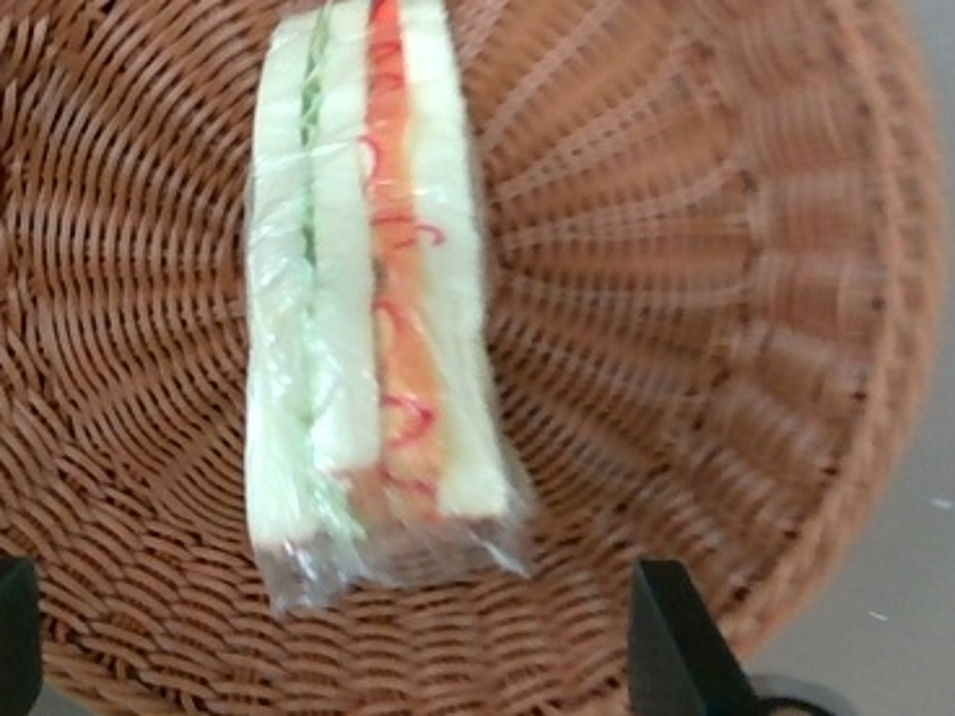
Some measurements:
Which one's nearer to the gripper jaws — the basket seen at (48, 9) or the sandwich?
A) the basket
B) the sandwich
B)
